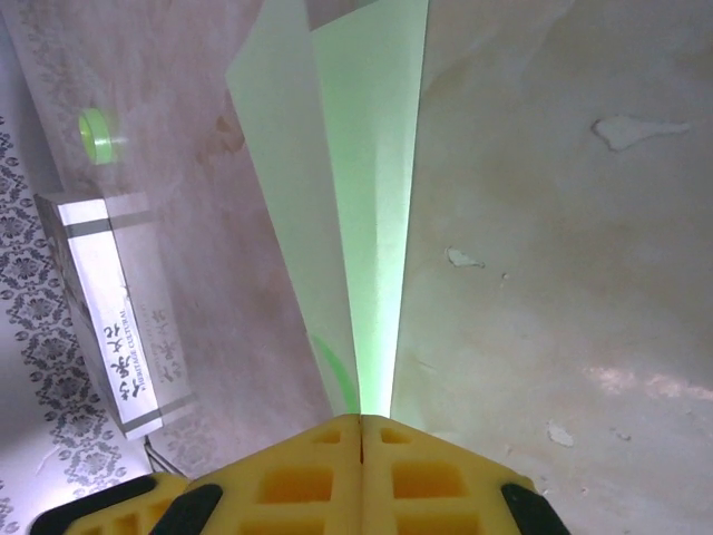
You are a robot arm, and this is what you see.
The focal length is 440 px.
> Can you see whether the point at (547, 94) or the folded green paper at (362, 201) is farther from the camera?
The folded green paper at (362, 201).
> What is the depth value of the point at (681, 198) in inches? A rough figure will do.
~3 inches.
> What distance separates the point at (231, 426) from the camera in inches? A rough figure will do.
~13 inches.
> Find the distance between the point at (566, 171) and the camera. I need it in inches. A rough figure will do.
~4 inches.
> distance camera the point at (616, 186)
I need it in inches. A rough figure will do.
~4 inches.
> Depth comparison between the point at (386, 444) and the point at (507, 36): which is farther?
The point at (507, 36).
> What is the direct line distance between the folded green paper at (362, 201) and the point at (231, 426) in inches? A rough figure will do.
~10 inches.
